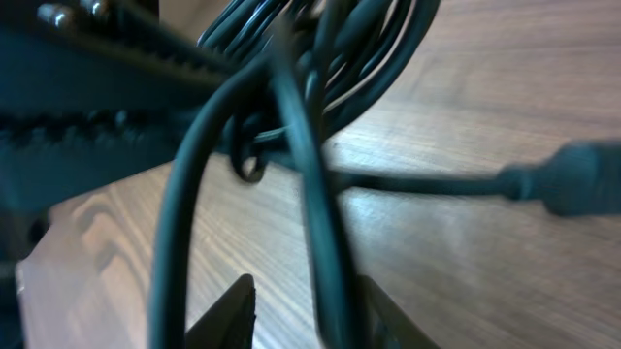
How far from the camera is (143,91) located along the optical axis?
0.077 meters

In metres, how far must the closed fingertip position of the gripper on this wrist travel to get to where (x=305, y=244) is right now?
0.161

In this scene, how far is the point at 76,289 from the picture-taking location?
42.6 cm

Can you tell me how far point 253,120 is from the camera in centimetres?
9.7

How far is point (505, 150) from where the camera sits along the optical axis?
0.203 meters

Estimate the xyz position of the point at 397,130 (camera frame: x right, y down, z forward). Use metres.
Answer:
(0.074, -0.036, 0.257)

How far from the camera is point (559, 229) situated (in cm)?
16.9

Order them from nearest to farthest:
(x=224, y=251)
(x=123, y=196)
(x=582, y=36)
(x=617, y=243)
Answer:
(x=617, y=243) < (x=582, y=36) < (x=224, y=251) < (x=123, y=196)

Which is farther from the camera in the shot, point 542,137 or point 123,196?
point 123,196

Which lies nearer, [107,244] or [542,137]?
[542,137]

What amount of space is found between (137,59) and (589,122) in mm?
236

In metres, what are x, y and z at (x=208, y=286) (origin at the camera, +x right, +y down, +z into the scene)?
(-0.092, 0.105, 0.292)

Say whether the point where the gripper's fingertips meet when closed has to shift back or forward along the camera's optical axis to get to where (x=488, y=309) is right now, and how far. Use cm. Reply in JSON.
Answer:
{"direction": "forward", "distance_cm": 7.5}

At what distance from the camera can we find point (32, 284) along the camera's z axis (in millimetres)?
512

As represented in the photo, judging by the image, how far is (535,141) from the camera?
19.6 cm

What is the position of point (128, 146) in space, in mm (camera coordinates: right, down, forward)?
(-47, -7, 83)

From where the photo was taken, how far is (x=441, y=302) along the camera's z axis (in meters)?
0.184

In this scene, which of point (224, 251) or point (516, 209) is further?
point (224, 251)

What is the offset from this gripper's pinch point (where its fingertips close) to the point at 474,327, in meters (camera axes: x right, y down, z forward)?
(0.092, 0.049, 0.075)

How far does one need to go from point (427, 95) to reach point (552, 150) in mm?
99

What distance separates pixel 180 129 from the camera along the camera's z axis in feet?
0.282

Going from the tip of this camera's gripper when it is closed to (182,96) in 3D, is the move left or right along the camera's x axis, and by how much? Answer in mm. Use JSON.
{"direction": "left", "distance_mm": 32}

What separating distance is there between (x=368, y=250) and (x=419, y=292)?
0.144 ft

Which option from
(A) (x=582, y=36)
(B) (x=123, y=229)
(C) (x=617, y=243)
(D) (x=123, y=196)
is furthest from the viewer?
(D) (x=123, y=196)

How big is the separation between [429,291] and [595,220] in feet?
0.307

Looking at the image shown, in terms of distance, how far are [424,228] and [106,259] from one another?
41.4 centimetres
